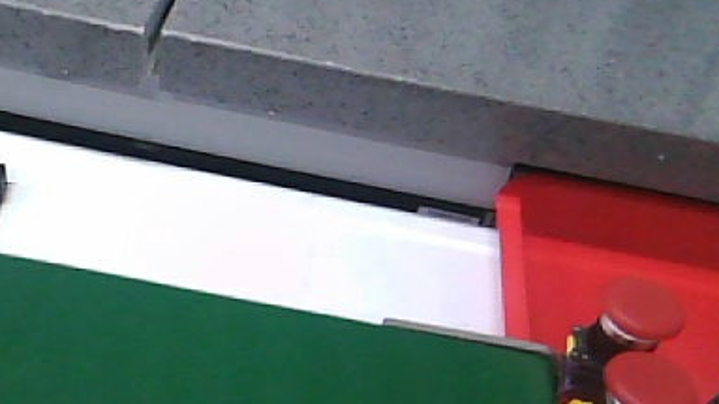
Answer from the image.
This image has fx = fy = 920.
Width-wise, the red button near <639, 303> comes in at 3.5 cm.
